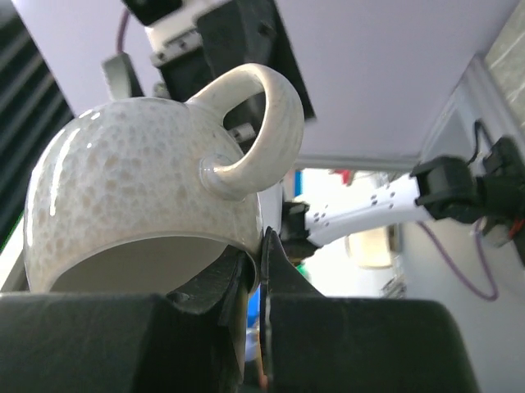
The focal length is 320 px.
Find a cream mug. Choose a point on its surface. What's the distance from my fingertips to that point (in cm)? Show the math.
Where the fingertips would meet: pixel (256, 234), depth: about 14.9 cm
Cream mug: pixel (143, 190), depth: about 9.8 cm
Forward = object depth - fingertip depth = 9.8 - 14.9 = -5.1 cm
Right of the fingertips: about -3.3 cm
Down from the fingertips: about -2.0 cm
Total distance = sqrt(forward^2 + right^2 + down^2) = sqrt((-5.1)^2 + (-3.3)^2 + (-2.0)^2) = 6.4 cm
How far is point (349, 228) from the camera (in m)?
0.531
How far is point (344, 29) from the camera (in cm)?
57.3
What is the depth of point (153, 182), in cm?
10.0
